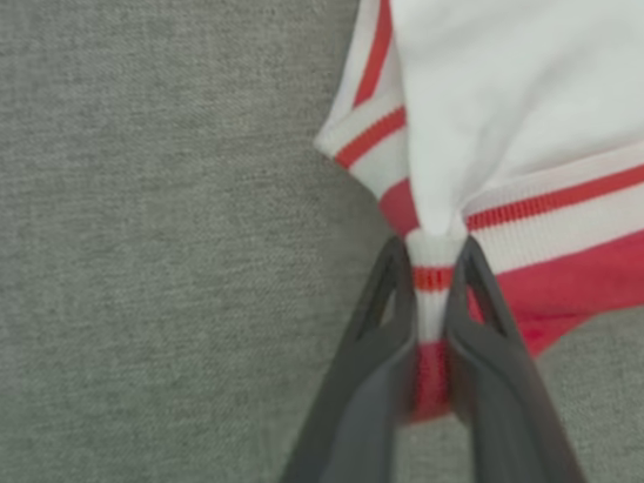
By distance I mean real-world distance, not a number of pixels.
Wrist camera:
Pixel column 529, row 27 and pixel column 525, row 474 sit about 3.9 inches from each other.
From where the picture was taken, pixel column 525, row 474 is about 2.4 inches away.
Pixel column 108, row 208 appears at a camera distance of 5.3 inches.
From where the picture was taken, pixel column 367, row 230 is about 5.3 inches away.
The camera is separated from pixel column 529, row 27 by 4.8 inches.
